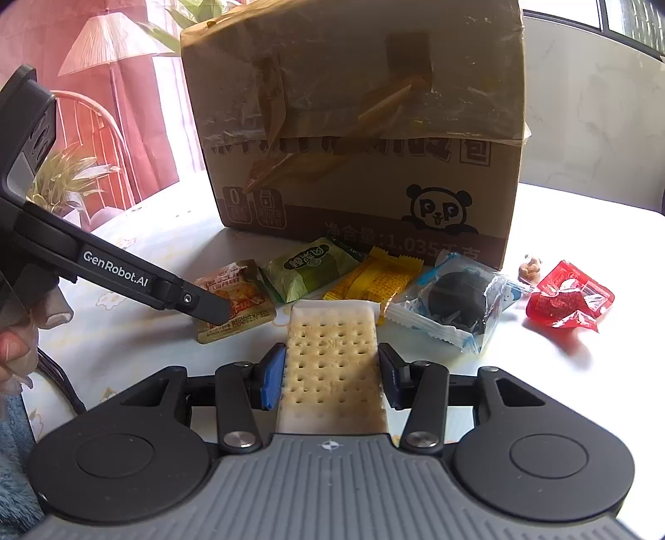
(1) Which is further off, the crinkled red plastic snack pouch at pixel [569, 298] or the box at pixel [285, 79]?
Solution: The box
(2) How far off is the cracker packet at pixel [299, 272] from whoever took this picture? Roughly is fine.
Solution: 0.22 m
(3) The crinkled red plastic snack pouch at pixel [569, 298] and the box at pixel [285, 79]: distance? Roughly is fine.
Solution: 0.25 m
